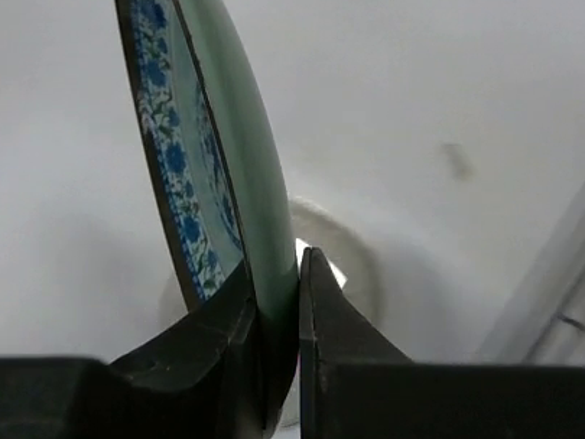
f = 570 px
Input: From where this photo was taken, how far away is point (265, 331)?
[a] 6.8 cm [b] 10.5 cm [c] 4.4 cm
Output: b
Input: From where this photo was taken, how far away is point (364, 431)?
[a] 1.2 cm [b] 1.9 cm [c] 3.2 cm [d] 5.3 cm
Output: c
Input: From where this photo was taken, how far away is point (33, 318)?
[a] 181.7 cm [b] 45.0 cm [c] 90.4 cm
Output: b
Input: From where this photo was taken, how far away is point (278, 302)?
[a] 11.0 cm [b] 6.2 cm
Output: a
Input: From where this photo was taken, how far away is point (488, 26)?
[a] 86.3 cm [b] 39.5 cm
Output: b
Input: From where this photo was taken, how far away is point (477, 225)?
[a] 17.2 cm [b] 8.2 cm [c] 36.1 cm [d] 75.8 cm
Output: c
